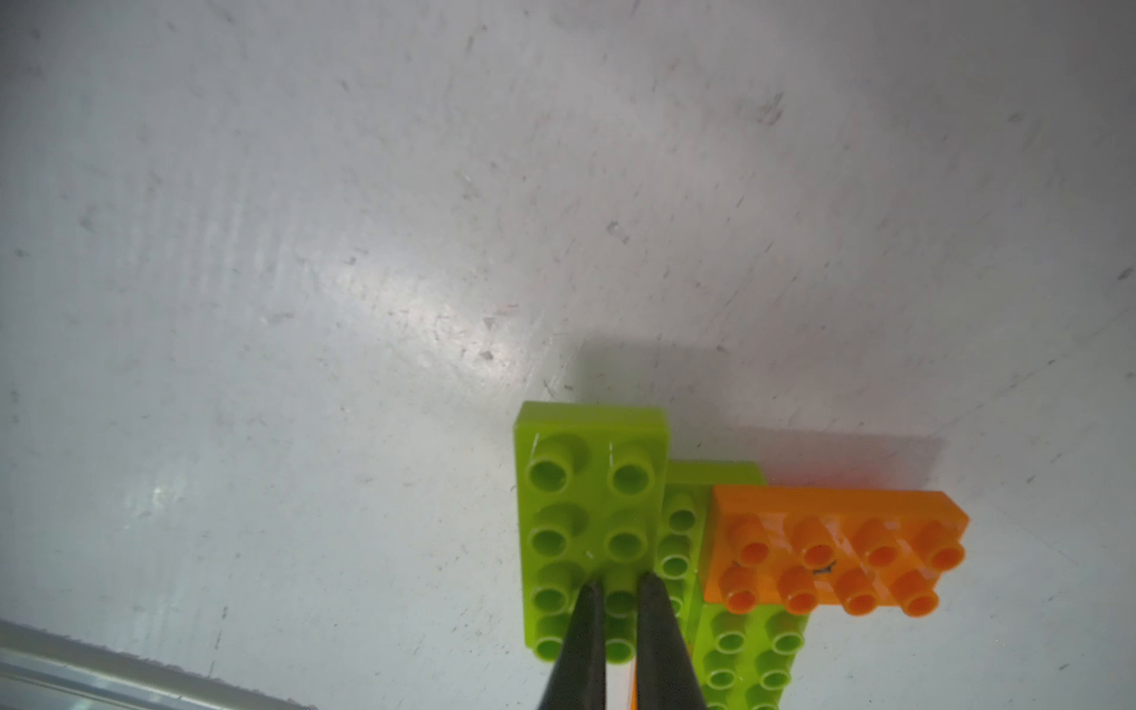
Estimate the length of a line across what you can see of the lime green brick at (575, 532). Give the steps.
Real size ≈ 3.1 cm
Edge pixels: (519, 530), (658, 536)
Apparent size = √((658 - 519)² + (536 - 530)²) = 139 px
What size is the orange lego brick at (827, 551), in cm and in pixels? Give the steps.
Real size ≈ 6.9 cm
Edge pixels: (703, 548), (963, 556)
Apparent size = √((963 - 703)² + (556 - 548)²) = 260 px
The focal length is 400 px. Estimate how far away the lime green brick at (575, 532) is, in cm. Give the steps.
Depth = focal length × real size / apparent size = 400 × 3.1 / 139 = 8.9 cm
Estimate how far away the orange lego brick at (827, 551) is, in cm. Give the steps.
Depth = focal length × real size / apparent size = 400 × 6.9 / 260 = 10.6 cm
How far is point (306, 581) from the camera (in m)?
0.133
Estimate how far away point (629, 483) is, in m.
0.085
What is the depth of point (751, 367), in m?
0.106
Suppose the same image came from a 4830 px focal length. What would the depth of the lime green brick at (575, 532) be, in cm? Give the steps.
Depth = focal length × real size / apparent size = 4830 × 3.1 / 139 = 107.7 cm
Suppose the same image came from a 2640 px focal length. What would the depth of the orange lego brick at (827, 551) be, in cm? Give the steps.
Depth = focal length × real size / apparent size = 2640 × 6.9 / 260 = 70.1 cm
